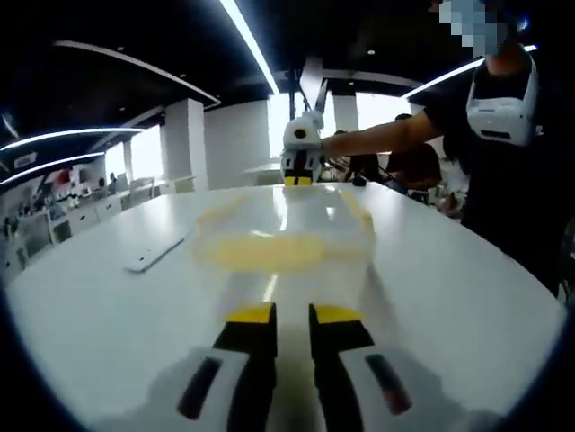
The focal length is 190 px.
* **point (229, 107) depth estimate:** 460.8cm.
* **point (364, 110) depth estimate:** 440.6cm.
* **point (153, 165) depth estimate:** 460.0cm.
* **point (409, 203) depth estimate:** 45.7cm.
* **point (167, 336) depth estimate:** 11.1cm.
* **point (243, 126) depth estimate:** 475.2cm.
